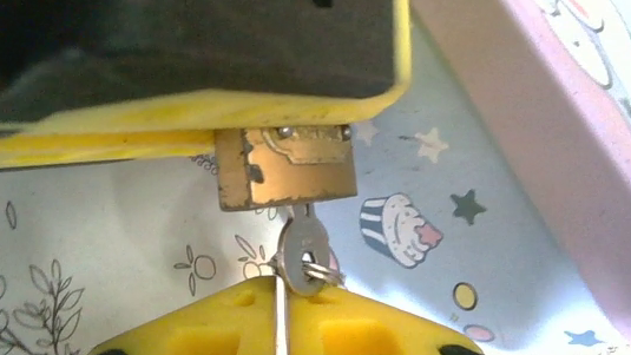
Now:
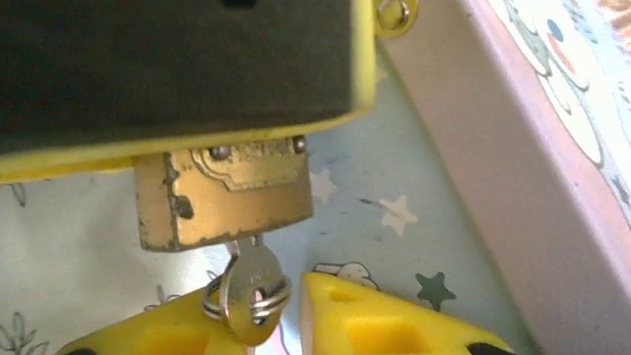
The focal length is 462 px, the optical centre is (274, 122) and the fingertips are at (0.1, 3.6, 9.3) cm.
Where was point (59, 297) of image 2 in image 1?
[95, 248]
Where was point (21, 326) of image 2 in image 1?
[59, 272]
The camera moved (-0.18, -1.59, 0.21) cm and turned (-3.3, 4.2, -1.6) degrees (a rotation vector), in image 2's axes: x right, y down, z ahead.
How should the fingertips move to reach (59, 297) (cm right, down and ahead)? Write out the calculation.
In image 1: (95, 248)
Lens distortion: small
Without the rotation = (95, 248) rotated by (3.3, -4.2, 1.6) degrees = (54, 218)
Shift in y = 218 - 297 = -79 px
Pixels from centre = 218 - 122 = 96 px
Depth = (focal length * move down - pixels from centre * move ahead) / shift = (462 * (-1.59) - 96 * 0.21) / (-79) = (-734.58 - 20.16) / (-79) = -754.74 / (-79) = 9.6 cm
Right of the camera = (x - centre x) * depth / focal length = (59 - 274) * 9.6 / 462 = -4.5 cm
Down from the camera = (y - centre y) * depth / focal length = (297 - 122) * 9.6 / 462 = 3.6 cm
From the fingertips = (right, down, depth) - fingertips = (-4.5, 3.6, 9.6) - (0.1, 3.6, 9.3) = (-4.6, 0.0, 0.3) cm
Is that point where the fingertips would close? maybe
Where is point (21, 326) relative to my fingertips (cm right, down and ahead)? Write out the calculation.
In image 1: (59, 272)
Lens distortion: small
Without the rotation = (59, 272) rotated by (3.3, -4.2, 1.6) degrees = (16, 242)
Shift in y = 242 - 326 = -84 px
Pixels from centre = 242 - 122 = 120 px
Depth = (focal length * move down - pixels from centre * move ahead) / shift = (462 * (-1.59) - 120 * 0.21) / (-84) = (-734.58 - 25.2) / (-84) = -759.78 / (-84) = 9.0 cm
Right of the camera = (x - centre x) * depth / focal length = (21 - 274) * 9.0 / 462 = -4.9 cm
Down from the camera = (y - centre y) * depth / focal length = (326 - 122) * 9.0 / 462 = 4.0 cm
From the fingertips = (right, down, depth) - fingertips = (-4.9, 4.0, 9.0) - (0.1, 3.6, 9.3) = (-5.0, 0.4, -0.3) cm
Is that point where the fingertips would close? no
